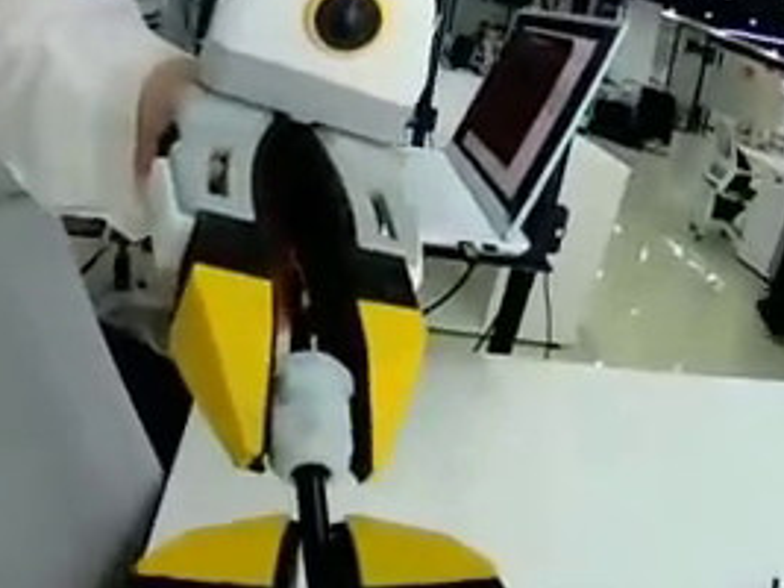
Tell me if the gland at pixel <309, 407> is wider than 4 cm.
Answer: No.
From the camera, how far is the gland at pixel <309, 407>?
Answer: Approximately 13.3 cm.
